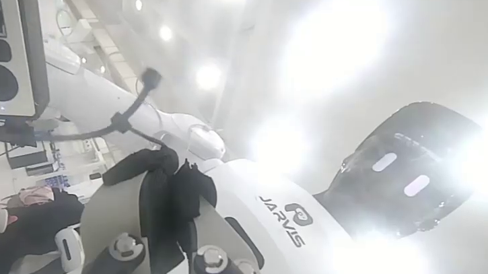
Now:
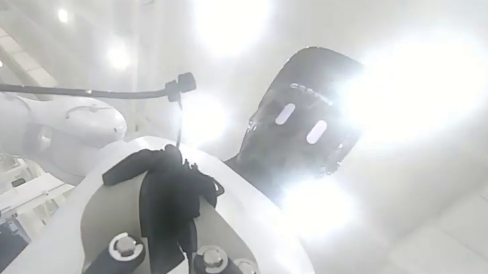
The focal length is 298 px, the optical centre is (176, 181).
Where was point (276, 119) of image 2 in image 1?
[374, 165]
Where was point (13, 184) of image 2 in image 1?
[90, 176]
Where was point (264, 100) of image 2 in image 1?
[364, 145]
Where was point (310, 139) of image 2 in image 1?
[408, 192]
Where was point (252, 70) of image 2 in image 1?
[345, 106]
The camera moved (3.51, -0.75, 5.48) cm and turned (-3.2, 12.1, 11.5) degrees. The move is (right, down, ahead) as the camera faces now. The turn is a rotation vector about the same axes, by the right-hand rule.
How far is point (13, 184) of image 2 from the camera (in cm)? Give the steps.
Match in image 1: (90, 176)
Lens distortion: small
With the camera's turn undone = (90, 176) rotated by (3.2, -12.1, -11.5) degrees = (16, 184)
Disparity in x = 16 - 13 = 3 px, too small to triangulate
Estimated depth ~ 564.9 cm
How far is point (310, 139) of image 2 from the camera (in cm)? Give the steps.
Match in image 1: (408, 192)
Lens distortion: small
With the camera's turn undone = (408, 192) rotated by (3.2, -12.1, -11.5) degrees = (317, 140)
Disparity in x = 317 - 310 = 7 px, too small to triangulate
Estimated depth ~ 42.1 cm
